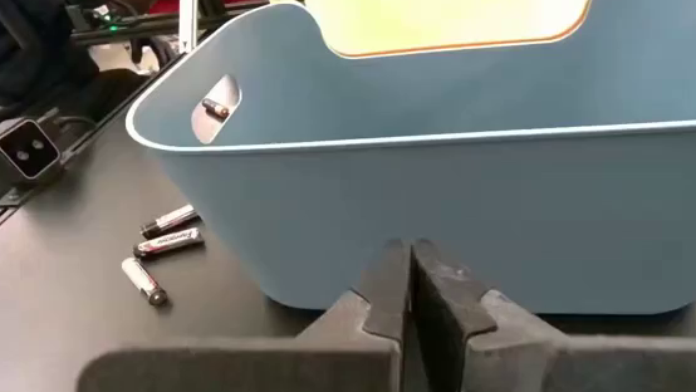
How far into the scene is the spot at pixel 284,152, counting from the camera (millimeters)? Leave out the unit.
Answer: 143
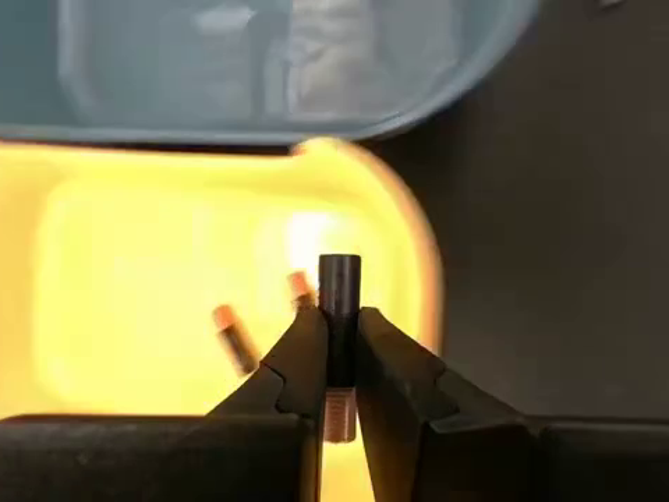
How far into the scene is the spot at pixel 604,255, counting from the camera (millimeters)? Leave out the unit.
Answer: 232
